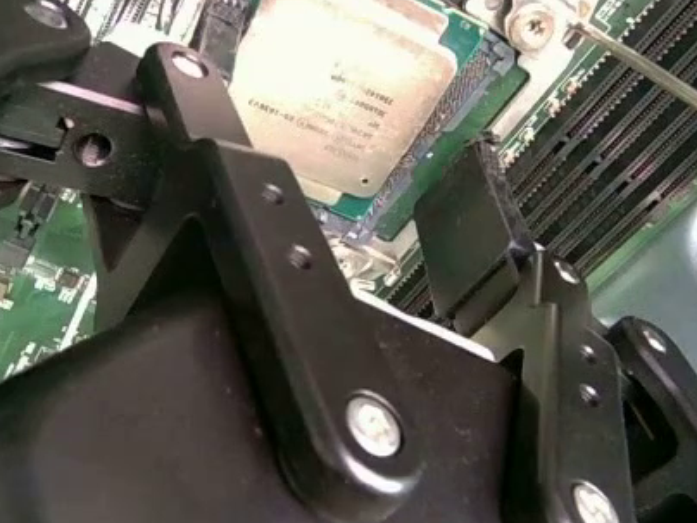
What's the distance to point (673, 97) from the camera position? Estimated at 15.4 cm.
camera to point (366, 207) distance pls That's 16.6 cm.
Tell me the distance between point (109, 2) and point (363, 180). Best guess: 6.7 cm.
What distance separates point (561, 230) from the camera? 17.5 cm, roughly.
